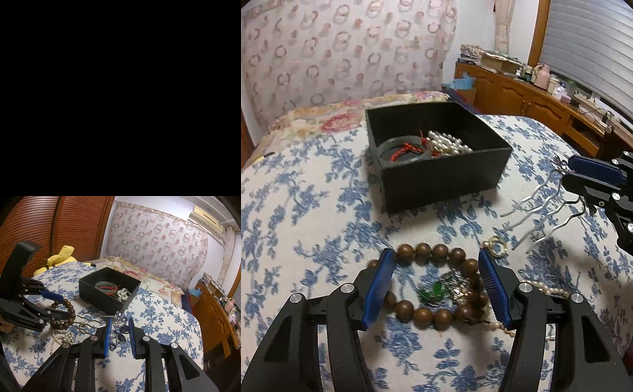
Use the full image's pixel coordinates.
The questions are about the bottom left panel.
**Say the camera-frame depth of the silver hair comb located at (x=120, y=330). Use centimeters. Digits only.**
12.2

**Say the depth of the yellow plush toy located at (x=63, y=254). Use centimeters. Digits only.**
54.1

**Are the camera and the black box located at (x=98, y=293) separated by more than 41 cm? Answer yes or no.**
No.

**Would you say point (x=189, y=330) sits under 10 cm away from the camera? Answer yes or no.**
No.

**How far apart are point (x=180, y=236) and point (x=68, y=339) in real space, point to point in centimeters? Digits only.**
224.0

